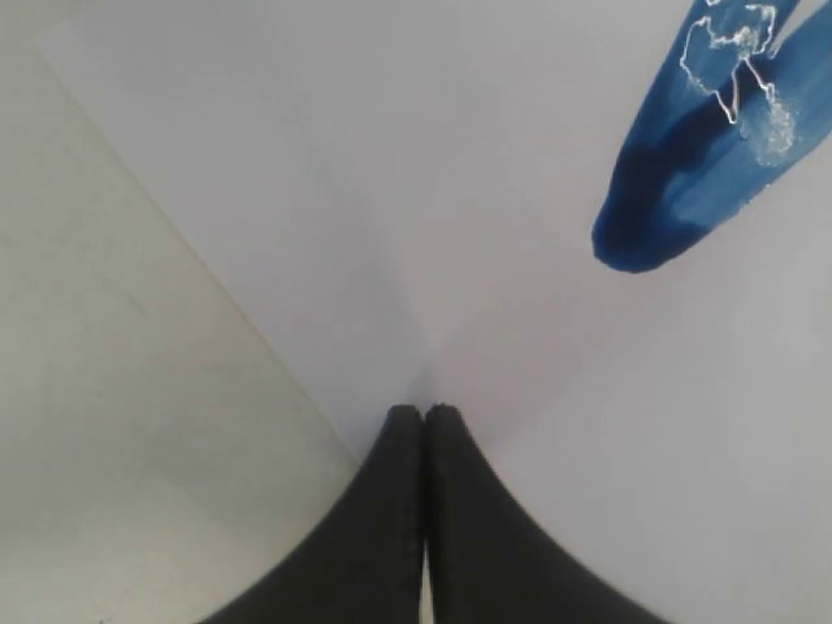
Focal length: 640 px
- the paper near (391, 156) vertical misalignment, end effector frame: Up 0.052 metres.
- lateral gap to the paper near (391, 156): Left 0.006 metres.
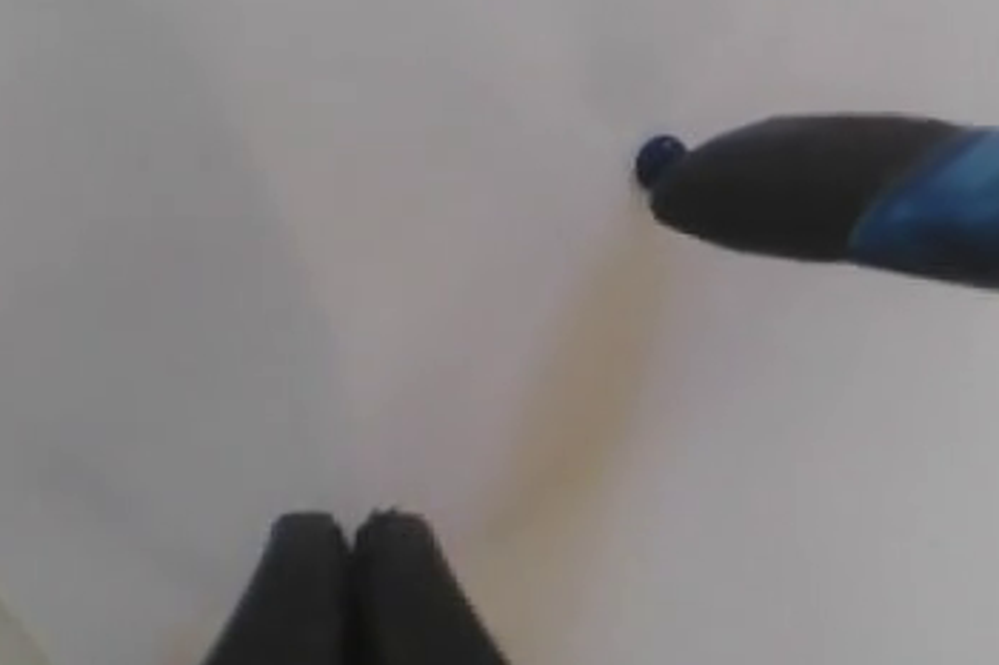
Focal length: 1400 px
- the white paper near (138, 52) vertical misalignment, end effector frame: Up 0.045 metres.
- lateral gap to the white paper near (138, 52): Left 0.018 metres.
